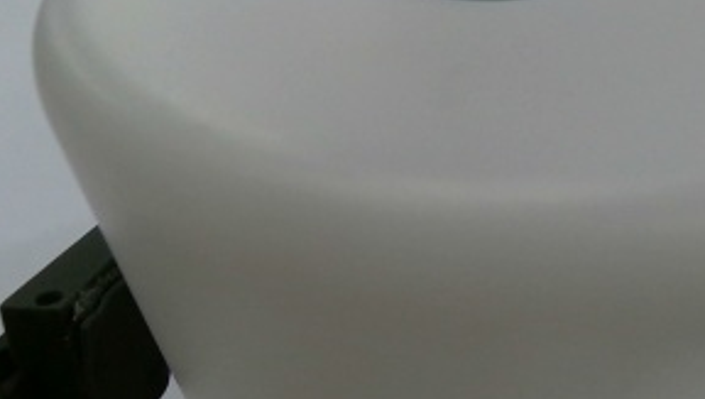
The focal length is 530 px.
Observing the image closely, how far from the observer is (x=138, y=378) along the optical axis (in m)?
0.080

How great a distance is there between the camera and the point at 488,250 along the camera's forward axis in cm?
4.7

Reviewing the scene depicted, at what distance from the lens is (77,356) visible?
69 millimetres

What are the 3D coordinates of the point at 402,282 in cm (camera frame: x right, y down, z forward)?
(0.5, 0.8, 4.8)

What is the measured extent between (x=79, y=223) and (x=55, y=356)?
129 mm

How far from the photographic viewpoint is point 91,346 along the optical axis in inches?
2.73

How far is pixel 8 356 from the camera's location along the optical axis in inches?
2.75

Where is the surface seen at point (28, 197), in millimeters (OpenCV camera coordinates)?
(-115, -1, 191)

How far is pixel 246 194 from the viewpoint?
5.1cm

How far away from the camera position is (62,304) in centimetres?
6.8

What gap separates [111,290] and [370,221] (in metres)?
0.045

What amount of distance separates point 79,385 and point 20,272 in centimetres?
11.9

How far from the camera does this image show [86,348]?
69mm

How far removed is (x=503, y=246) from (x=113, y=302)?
54 millimetres

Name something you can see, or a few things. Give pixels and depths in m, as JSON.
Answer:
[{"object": "cup", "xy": [466, 197], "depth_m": 0.048}]
